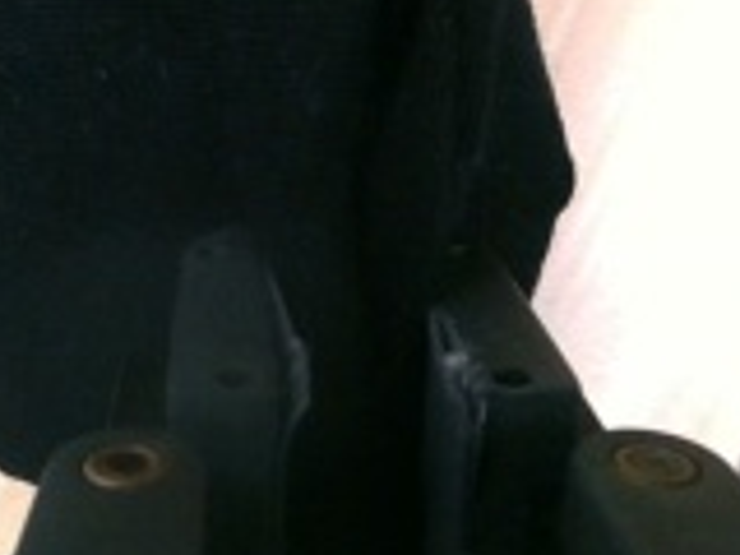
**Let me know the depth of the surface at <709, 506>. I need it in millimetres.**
About 71 mm from the camera.

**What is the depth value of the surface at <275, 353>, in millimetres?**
Approximately 82 mm.

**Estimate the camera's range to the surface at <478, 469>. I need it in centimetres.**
Roughly 8.1 cm from the viewpoint.

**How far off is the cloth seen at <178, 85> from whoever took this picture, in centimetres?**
It's about 9.5 cm away.

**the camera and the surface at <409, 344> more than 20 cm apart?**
nope

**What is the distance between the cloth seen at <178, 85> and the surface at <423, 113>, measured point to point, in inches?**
They're about 0.9 in apart.

